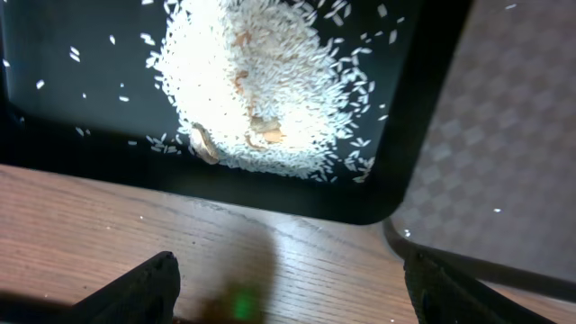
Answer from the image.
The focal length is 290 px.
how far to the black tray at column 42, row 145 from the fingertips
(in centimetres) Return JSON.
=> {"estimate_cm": 19.0}
